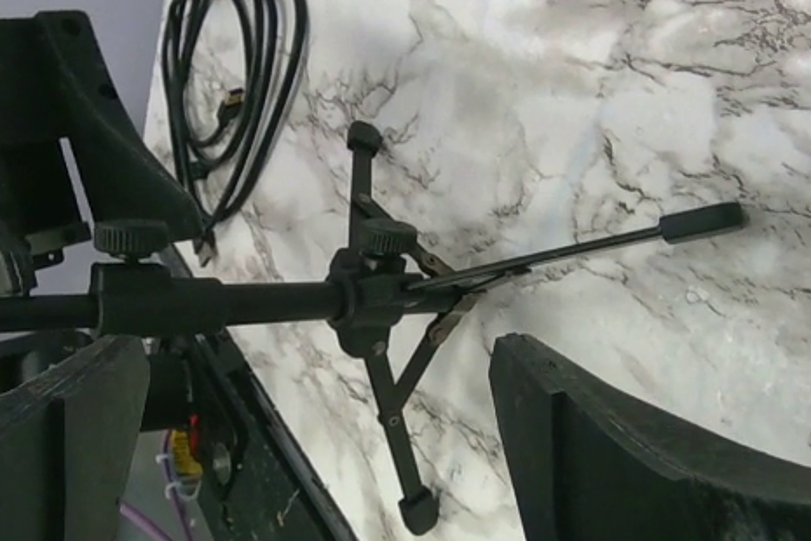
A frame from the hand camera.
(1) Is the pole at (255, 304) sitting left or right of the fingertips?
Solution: left
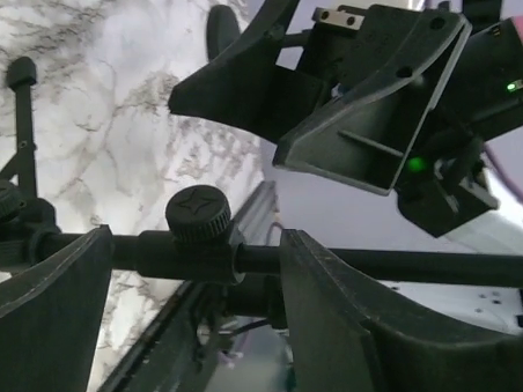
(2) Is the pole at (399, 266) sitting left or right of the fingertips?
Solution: right
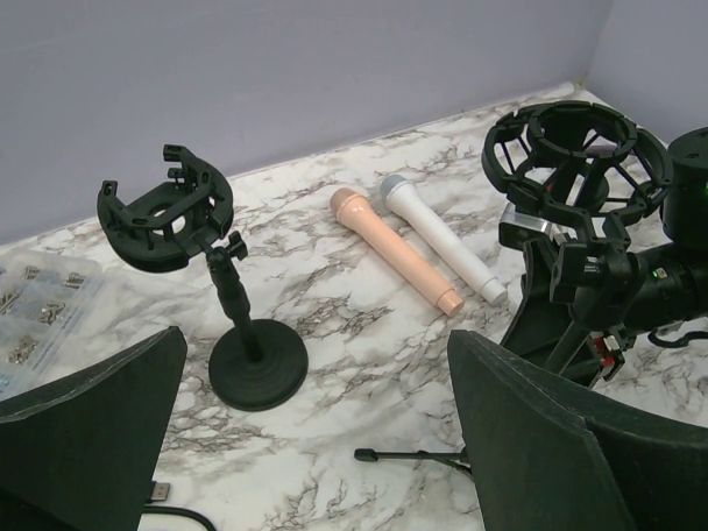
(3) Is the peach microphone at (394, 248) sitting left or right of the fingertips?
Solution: right
